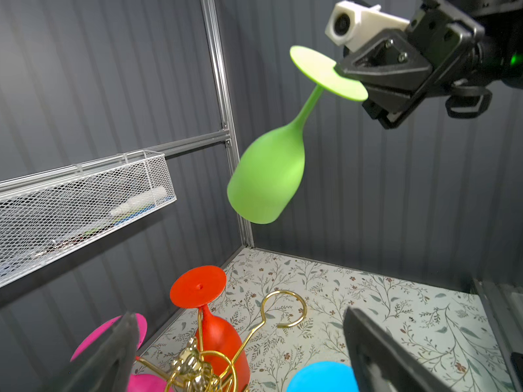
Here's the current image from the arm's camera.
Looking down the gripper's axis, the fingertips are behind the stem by 16.3 centimetres.
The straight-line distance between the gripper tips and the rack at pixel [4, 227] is 38.0 centimetres.
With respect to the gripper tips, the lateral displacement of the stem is 6.2 centimetres right.
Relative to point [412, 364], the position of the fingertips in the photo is higher.
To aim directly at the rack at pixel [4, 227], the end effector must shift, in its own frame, down.
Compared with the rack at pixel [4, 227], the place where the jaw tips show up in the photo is lower.
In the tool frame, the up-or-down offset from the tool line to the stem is 5.4 centimetres up.
